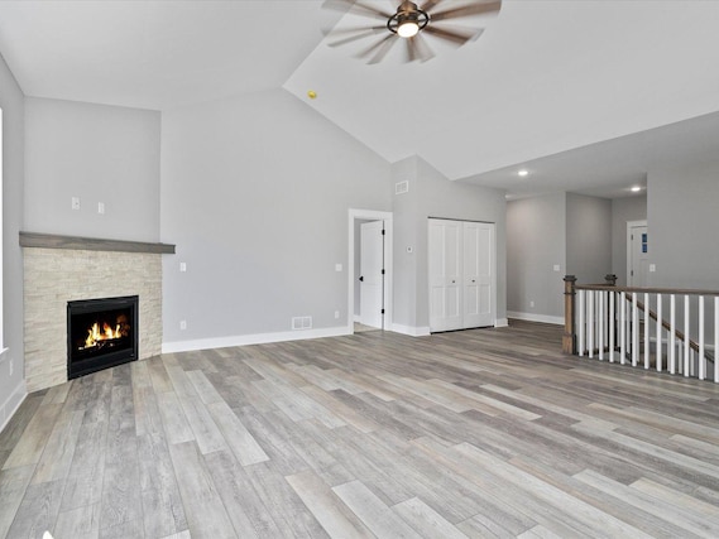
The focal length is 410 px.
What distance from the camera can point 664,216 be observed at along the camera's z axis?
6.18 meters

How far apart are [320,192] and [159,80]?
2.79 m

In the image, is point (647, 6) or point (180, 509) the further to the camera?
point (647, 6)

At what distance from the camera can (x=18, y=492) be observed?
81.1 inches

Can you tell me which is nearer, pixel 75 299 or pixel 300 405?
pixel 300 405

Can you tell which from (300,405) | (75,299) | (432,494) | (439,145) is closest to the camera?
(432,494)

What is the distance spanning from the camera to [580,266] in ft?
27.1

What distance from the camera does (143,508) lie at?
6.34 feet

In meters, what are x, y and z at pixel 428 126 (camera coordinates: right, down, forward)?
(1.02, -2.09, 5.99)

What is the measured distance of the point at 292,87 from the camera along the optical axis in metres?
6.12

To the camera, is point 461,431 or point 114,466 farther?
point 461,431

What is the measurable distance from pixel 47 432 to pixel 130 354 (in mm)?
2140

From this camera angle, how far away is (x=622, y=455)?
2473 mm

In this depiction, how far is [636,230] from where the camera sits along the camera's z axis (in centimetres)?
840

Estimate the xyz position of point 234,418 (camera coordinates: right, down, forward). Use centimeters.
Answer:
(-95, 113, 309)

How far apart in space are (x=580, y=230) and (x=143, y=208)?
7.79 metres

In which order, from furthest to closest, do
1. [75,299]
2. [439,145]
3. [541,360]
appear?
[439,145], [541,360], [75,299]

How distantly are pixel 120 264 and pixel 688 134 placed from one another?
6.58m

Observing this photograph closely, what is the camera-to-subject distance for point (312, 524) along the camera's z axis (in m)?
1.82

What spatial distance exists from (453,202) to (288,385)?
15.2 feet

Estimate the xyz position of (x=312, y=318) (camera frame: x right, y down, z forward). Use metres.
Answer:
(-0.74, 0.78, 6.47)

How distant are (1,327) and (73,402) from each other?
869 millimetres

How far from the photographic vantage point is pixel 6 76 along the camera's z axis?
10.9 feet
